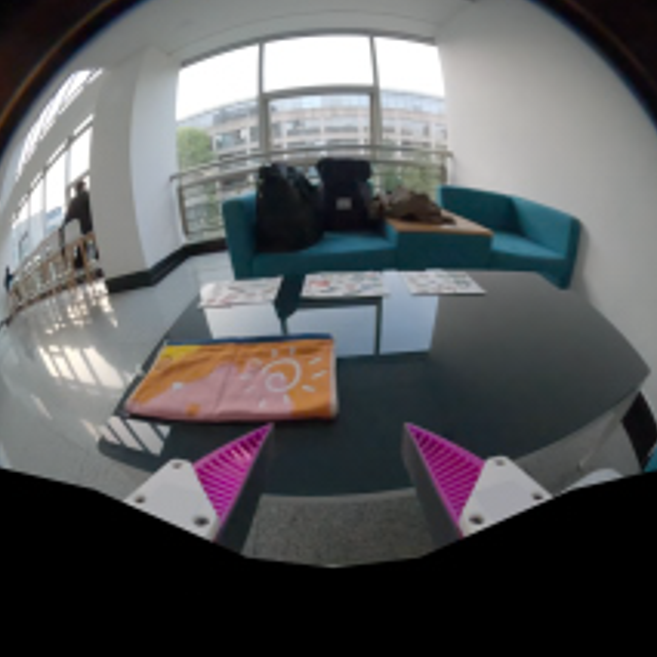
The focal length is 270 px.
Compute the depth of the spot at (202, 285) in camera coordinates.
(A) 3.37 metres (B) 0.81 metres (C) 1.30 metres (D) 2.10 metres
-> (D)
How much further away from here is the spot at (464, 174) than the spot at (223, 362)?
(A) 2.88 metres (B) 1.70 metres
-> (B)
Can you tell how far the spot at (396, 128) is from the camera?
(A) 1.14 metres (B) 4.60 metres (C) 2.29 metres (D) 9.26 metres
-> (C)
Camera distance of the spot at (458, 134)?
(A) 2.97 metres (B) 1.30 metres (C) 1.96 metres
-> (C)
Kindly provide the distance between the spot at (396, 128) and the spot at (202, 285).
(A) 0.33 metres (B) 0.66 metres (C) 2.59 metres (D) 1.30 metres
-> (C)
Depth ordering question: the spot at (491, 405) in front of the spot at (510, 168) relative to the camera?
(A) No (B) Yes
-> (B)
